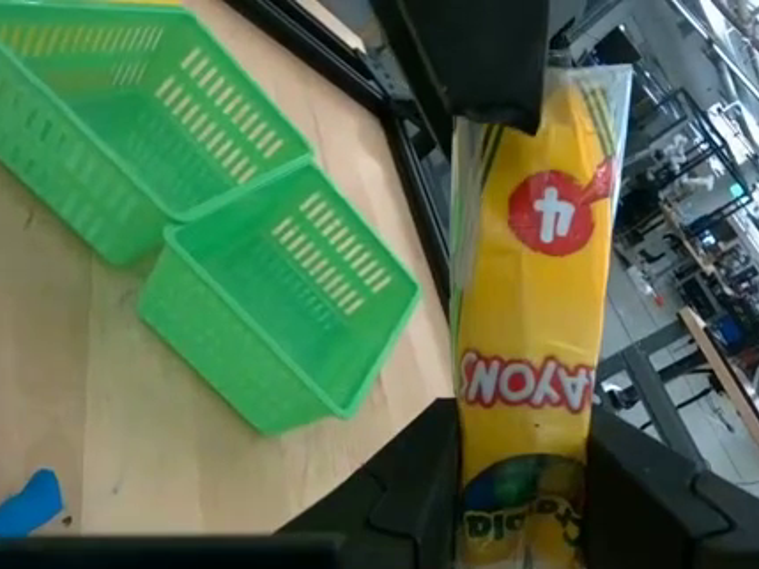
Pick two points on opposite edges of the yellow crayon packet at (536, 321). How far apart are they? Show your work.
True span ≈ 2.1 cm
Edge pixels: (453, 314), (601, 327)
Apparent span = sqrt((601 - 453)^2 + (327 - 314)^2) = 149 px
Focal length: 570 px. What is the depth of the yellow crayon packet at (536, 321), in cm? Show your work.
Distance = focal length * true span / apparent span = 570 * 2.1 / 149 = 8.0 cm
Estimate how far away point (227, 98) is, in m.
0.352
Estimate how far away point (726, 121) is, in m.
4.391
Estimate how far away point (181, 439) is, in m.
0.252
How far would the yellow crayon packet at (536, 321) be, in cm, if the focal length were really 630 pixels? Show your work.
Distance = focal length * true span / apparent span = 630 * 2.1 / 149 = 8.9 cm
